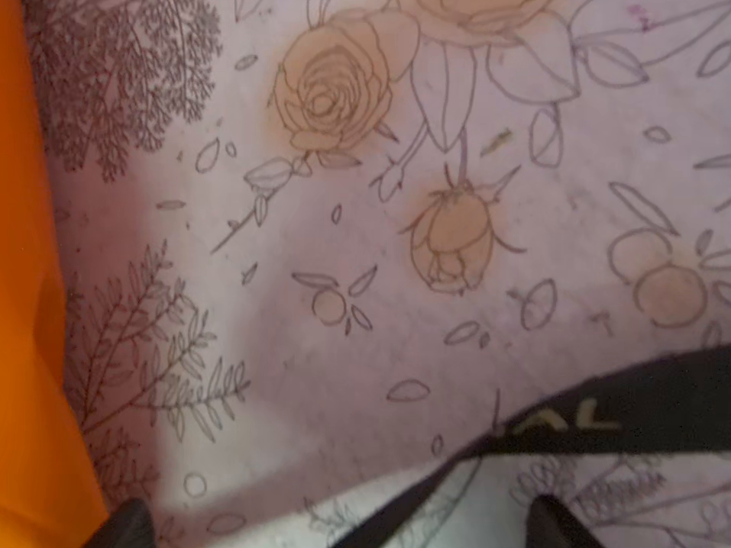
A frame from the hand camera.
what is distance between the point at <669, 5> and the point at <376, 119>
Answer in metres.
0.055
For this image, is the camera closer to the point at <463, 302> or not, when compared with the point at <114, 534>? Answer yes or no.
no
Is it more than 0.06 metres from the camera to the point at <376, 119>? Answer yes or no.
yes
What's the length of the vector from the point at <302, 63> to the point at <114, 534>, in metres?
0.090
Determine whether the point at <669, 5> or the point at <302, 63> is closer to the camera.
point at <669, 5>
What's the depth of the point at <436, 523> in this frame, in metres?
0.109
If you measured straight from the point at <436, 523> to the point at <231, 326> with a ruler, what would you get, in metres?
0.059
